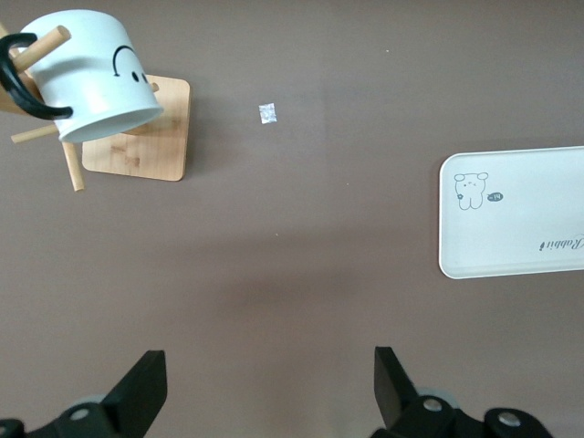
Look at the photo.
quick one: does the black handle have to move left or right to line up with the gripper?
Answer:
Right
Moving left or right — which one takes the gripper toward the white cup?
Answer:
Left
Which vertical direction in the frame moves the gripper away from the black handle?
Answer:
Down
down or up in the image to bring the gripper closer to the white cup?
Answer:
Up
